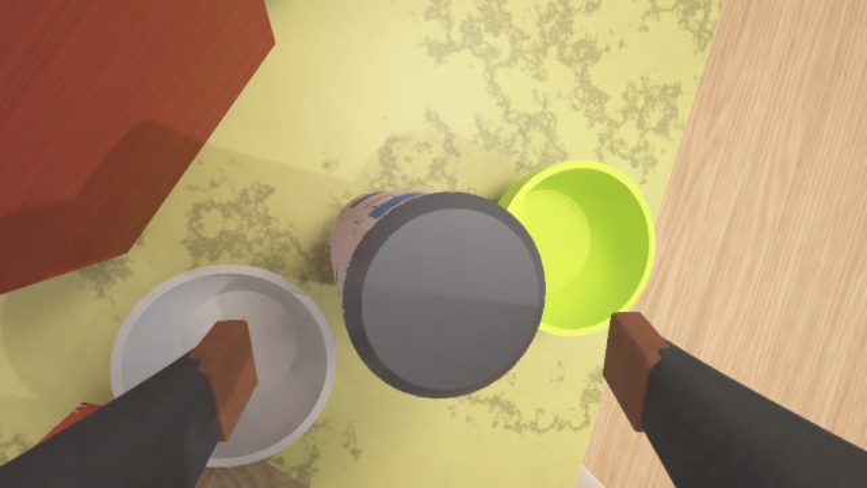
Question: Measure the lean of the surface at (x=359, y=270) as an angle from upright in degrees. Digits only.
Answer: 46

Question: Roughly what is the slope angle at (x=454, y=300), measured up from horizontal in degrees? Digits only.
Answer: 0

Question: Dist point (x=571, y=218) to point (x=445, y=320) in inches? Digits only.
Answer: 6.6

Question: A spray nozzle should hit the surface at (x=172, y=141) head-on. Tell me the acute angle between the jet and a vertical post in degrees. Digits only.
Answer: 90

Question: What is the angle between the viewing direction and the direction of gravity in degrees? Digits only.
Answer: 15

